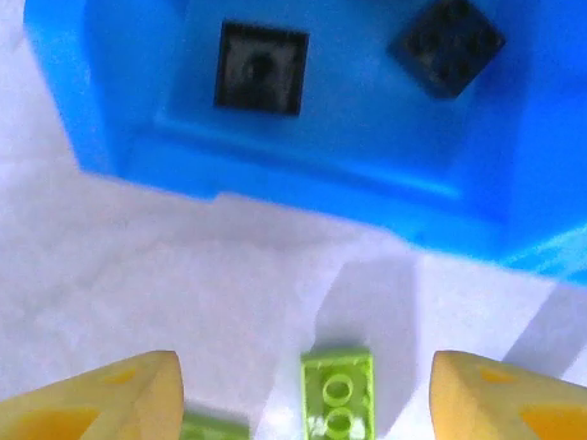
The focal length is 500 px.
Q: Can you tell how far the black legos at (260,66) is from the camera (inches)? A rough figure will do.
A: approx. 7 inches
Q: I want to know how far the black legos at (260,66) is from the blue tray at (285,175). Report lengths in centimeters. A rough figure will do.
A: approx. 5 centimeters
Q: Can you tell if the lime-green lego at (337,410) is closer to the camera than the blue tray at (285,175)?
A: no
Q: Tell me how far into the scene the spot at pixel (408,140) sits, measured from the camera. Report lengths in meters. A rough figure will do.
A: approx. 0.22 meters
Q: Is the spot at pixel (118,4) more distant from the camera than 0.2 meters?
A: no
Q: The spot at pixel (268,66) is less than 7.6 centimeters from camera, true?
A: no
